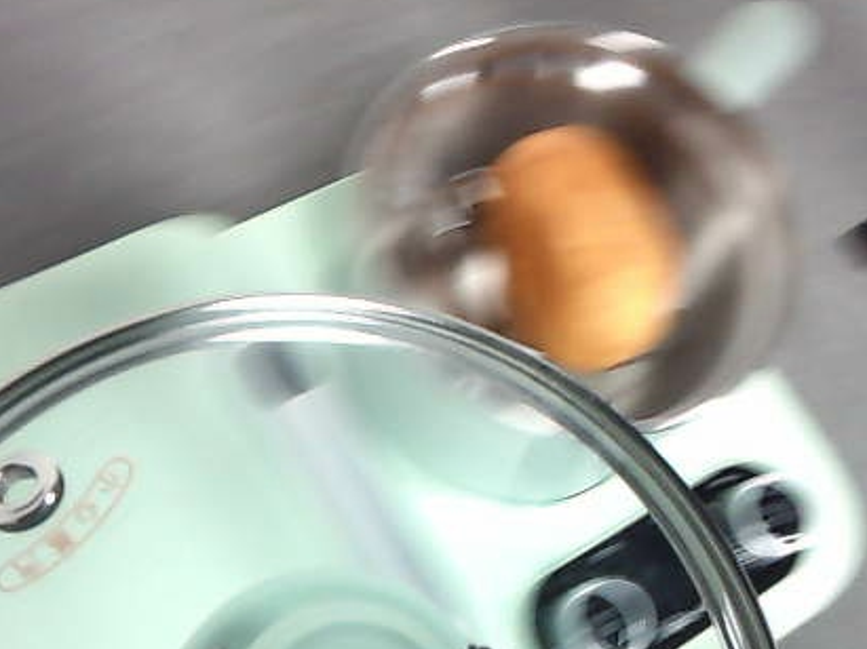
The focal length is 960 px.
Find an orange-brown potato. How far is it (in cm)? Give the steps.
Pixel: (576, 220)
Endpoints: (549, 131), (619, 363)
Size in the image = sqrt((619 - 549)**2 + (363 - 131)**2) = 242 px
True size ~ 8.9 cm
Depth = focal length * true size / size in the image = 960 * 8.9 / 242 = 35.3 cm
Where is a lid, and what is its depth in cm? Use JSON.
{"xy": [201, 487], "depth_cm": 33.5}
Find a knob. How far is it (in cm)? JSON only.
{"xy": [600, 626], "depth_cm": 35.6}
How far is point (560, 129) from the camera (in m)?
0.359
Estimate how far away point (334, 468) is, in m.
0.308
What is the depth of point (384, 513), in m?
0.305
